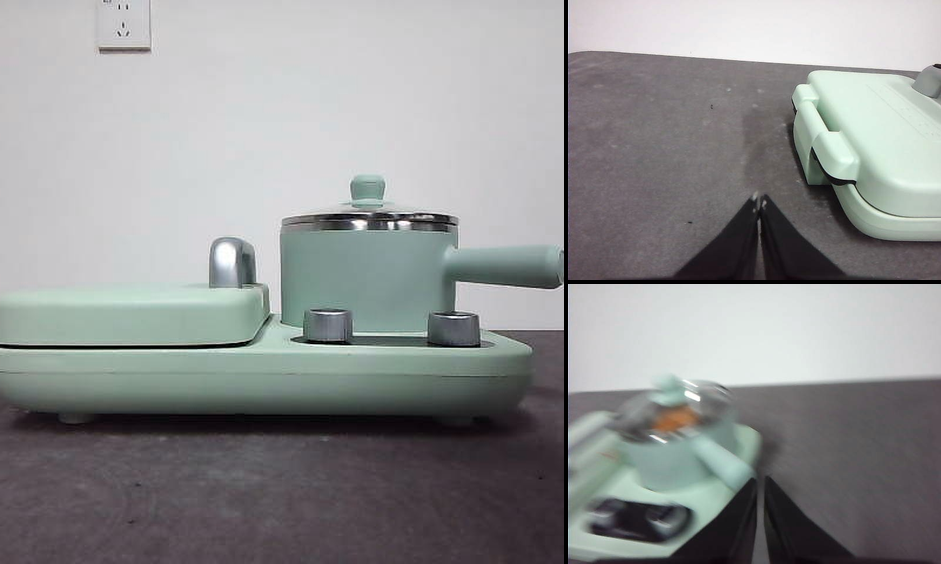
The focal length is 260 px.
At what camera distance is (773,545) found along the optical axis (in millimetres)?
97

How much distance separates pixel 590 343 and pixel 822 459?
2.680ft

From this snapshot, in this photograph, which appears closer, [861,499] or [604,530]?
[604,530]

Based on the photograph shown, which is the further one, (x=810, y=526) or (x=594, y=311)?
(x=594, y=311)

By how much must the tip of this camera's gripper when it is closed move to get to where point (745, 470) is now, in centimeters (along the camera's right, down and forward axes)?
(-1.5, 1.9, 14.3)

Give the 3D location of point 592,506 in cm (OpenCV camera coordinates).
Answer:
(-19.5, 9.7, 30.7)

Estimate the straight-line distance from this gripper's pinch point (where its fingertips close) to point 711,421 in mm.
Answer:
209

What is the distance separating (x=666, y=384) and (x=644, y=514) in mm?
159

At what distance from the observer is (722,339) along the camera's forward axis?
0.723 m

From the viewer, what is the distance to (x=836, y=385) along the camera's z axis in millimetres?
673

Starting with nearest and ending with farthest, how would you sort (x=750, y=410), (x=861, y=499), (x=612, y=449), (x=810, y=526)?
(x=810, y=526) → (x=861, y=499) → (x=612, y=449) → (x=750, y=410)

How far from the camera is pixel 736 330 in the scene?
702 mm

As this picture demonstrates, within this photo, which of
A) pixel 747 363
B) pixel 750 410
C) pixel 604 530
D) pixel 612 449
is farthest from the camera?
pixel 747 363

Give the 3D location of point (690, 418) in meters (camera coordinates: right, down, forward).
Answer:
(-0.092, -0.005, 0.351)

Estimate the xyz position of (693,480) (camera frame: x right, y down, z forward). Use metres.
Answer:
(-0.084, 0.073, 0.336)

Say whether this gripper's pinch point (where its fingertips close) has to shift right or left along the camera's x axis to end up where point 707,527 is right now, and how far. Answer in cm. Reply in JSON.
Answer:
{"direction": "left", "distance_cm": 1.7}

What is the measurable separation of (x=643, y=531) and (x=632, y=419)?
162 mm

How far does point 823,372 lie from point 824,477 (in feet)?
1.249

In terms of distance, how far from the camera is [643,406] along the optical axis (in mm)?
390

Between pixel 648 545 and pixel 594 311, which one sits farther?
pixel 594 311

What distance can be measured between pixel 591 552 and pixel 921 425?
0.527m

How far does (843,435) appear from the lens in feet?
1.588

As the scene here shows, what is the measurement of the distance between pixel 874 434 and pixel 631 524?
1.318 ft

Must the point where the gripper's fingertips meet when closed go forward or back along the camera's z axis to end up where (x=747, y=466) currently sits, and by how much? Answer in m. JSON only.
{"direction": "forward", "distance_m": 0.147}

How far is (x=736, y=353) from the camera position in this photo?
2.410 ft

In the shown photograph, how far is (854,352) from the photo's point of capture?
0.658 meters

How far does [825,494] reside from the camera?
0.370 meters
